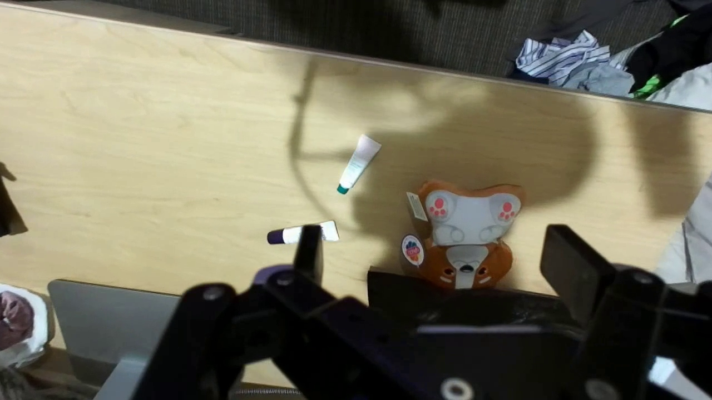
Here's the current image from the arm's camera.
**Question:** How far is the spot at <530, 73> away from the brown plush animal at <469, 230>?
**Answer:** 0.834 m

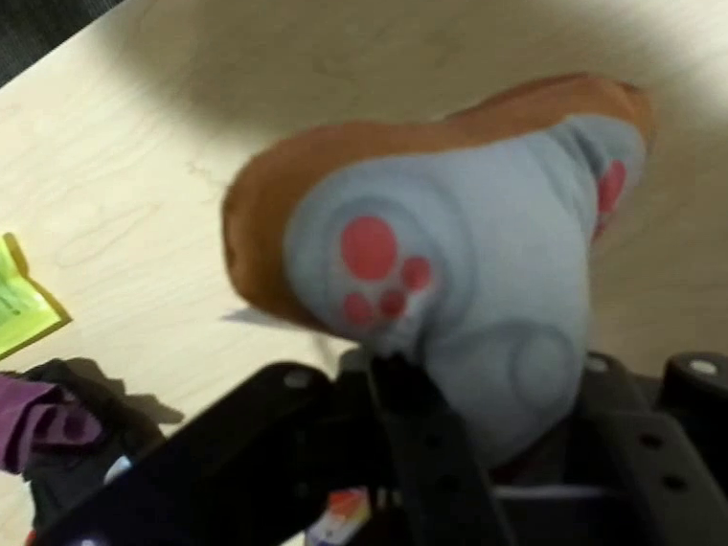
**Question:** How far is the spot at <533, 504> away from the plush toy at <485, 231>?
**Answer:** 0.041 m

